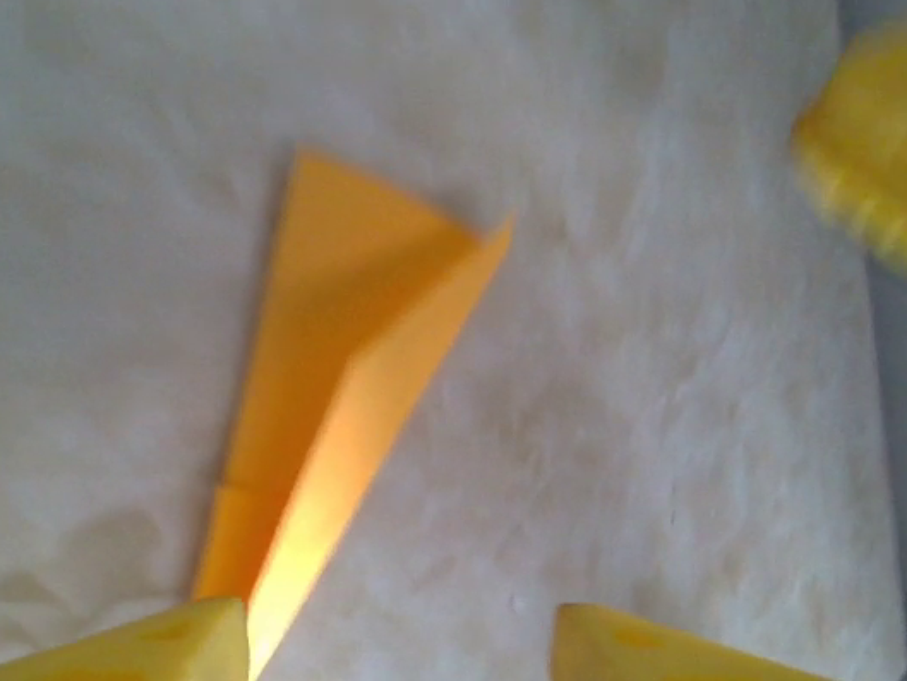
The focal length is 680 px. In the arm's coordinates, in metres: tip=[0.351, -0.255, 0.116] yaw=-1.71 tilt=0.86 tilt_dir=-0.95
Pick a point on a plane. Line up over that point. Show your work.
Plane: at (347, 374)
Where the gripper would land: (138, 548)
Offset right in the picture ~ 0.056 m
Offset up in the picture ~ 0.048 m
Picture right, in the arm's axes = (cos(yaw), sin(yaw)) = (cos(-1.71), sin(-1.71)) = (-0.139, -0.990)
Picture up, in the arm's axes = (-sin(yaw), cos(yaw)) = (0.990, -0.139)
Move = offset right * picture right + offset up * picture up = 0.056 * (-0.139, -0.990) + 0.048 * (0.990, -0.139) = (0.040, -0.062) m
New position = tip + move = (0.351, -0.255) + (0.040, -0.062) = (0.391, -0.317) m
Distance to move = sqrt(0.040**2 + (-0.062)**2) = 0.074 m
Lined up before the move (within 0.02 m)? 0.074 >= 0.02, so no
